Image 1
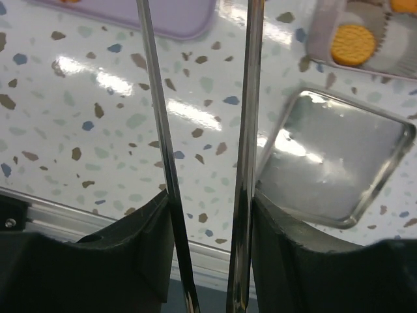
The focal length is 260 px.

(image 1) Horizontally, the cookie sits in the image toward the right.
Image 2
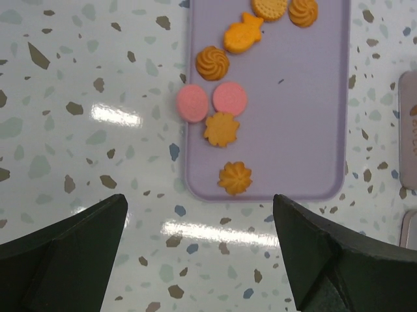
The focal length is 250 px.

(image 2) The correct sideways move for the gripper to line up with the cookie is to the right.
